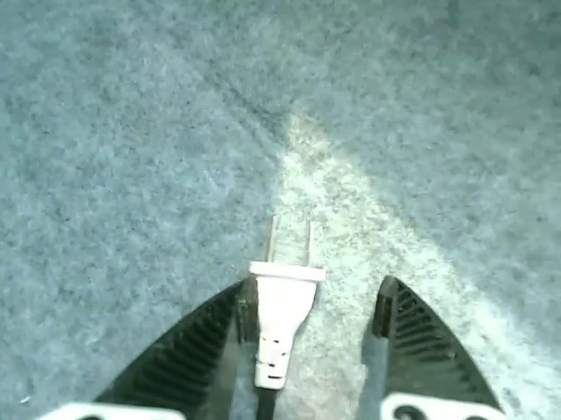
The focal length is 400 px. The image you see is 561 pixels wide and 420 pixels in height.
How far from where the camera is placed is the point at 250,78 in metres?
0.160

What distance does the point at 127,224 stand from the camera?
15.2 cm

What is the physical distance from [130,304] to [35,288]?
37mm

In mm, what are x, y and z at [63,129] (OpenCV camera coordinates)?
(-87, -32, 163)

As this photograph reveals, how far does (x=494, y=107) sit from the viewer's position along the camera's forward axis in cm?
14.8

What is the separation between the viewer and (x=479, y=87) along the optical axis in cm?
15.0

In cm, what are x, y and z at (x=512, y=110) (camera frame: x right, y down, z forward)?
(8.7, -3.7, 14.7)

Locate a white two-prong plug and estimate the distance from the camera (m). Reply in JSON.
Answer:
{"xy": [282, 308], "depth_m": 0.134}

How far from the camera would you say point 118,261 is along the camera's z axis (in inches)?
5.89

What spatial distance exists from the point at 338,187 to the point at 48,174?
0.113 metres

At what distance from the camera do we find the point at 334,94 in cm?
15.5

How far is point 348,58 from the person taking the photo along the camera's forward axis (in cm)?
15.8

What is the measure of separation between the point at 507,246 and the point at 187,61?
5.56 inches

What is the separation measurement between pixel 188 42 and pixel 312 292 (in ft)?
0.372

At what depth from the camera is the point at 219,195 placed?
0.151m
